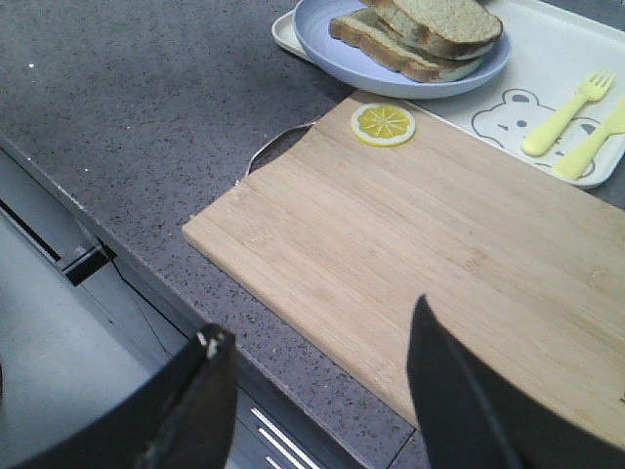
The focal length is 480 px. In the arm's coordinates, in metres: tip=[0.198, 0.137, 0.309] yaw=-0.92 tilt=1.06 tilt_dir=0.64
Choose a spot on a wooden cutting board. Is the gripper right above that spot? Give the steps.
Wooden cutting board: pixel (348, 229)
Going straight down, the gripper lands: below the image
Gap right in the image: about 0.027 m
Gap up in the image: about 0.183 m
Image right, in the arm's axes = (cos(yaw), sin(yaw)) = (cos(-0.92), sin(-0.92)) = (0.606, -0.796)
Image up, in the arm's axes = (-sin(yaw), cos(yaw)) = (0.796, 0.606)
Move = gap right * image right + gap up * image up = 0.027 * (0.606, -0.796) + 0.183 * (0.796, 0.606) = (0.162, 0.089) m
Goal = tip + move = (0.198, 0.137) + (0.162, 0.089) = (0.360, 0.226) m
Distance to move = sqrt(0.162^2 + 0.089^2) = 0.185 m
Lined up (within 0.02 m)? 0.185 >= 0.02, so no
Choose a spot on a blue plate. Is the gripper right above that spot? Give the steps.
Blue plate: pixel (342, 54)
Going straight down, the gripper lands: below the image
Gap right in the image: about 0.033 m
Gap up in the image: about 0.408 m
Image right, in the arm's axes = (cos(yaw), sin(yaw)) = (cos(-0.92), sin(-0.92)) = (0.606, -0.796)
Image up, in the arm's axes = (-sin(yaw), cos(yaw)) = (0.796, 0.606)
Move = gap right * image right + gap up * image up = 0.033 * (0.606, -0.796) + 0.408 * (0.796, 0.606) = (0.345, 0.221) m
Goal = tip + move = (0.198, 0.137) + (0.345, 0.221) = (0.543, 0.358) m
Distance to move = sqrt(0.345^2 + 0.221^2) = 0.410 m
Lined up (within 0.02 m)? 0.410 >= 0.02, so no
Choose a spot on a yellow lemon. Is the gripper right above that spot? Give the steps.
Yellow lemon: pixel (381, 124)
Going straight down, the gripper lands: below the image
Gap right in the image: about 0.063 m
Gap up in the image: about 0.298 m
Image right, in the arm's axes = (cos(yaw), sin(yaw)) = (cos(-0.92), sin(-0.92)) = (0.606, -0.796)
Image up, in the arm's axes = (-sin(yaw), cos(yaw)) = (0.796, 0.606)
Move = gap right * image right + gap up * image up = 0.063 * (0.606, -0.796) + 0.298 * (0.796, 0.606) = (0.275, 0.130) m
Goal = tip + move = (0.198, 0.137) + (0.275, 0.130) = (0.473, 0.267) m
Distance to move = sqrt(0.275^2 + 0.130^2) = 0.304 m
Lined up (within 0.02 m)? 0.304 >= 0.02, so no
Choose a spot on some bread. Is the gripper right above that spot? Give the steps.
Bread: pixel (356, 28)
Going straight down, the gripper lands: below the image
Gap right in the image: about 0.047 m
Gap up in the image: about 0.423 m
Image right, in the arm's axes = (cos(yaw), sin(yaw)) = (cos(-0.92), sin(-0.92)) = (0.606, -0.796)
Image up, in the arm's axes = (-sin(yaw), cos(yaw)) = (0.796, 0.606)
Move = gap right * image right + gap up * image up = 0.047 * (0.606, -0.796) + 0.423 * (0.796, 0.606) = (0.365, 0.219) m
Goal = tip + move = (0.198, 0.137) + (0.365, 0.219) = (0.563, 0.356) m
Distance to move = sqrt(0.365^2 + 0.219^2) = 0.426 m
Lined up (within 0.02 m)? 0.426 >= 0.02, so no
